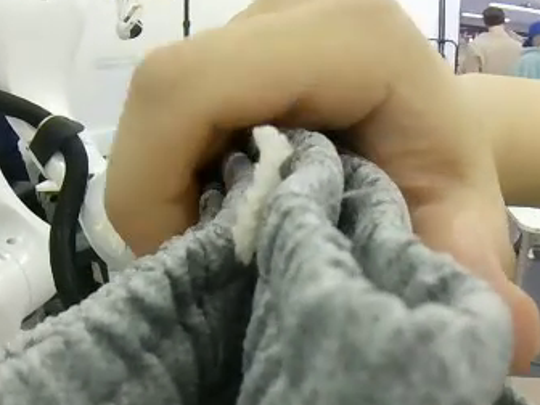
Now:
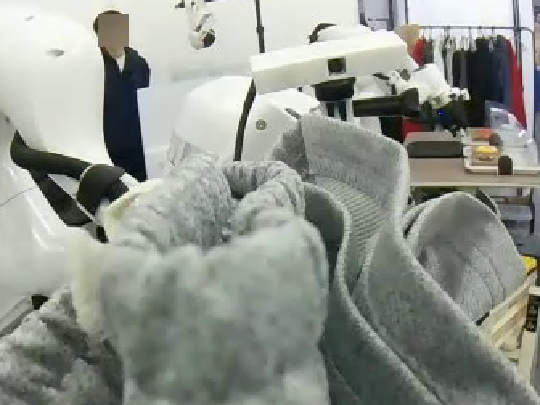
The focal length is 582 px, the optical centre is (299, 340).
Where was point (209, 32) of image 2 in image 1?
[137, 24]
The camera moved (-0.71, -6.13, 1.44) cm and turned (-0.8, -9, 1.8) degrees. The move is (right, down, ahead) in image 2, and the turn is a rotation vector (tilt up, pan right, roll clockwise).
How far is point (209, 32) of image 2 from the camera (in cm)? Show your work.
In image 1: (137, 24)
Lens distortion: too large to triangulate
Depth by eye ≈ 223.0 cm
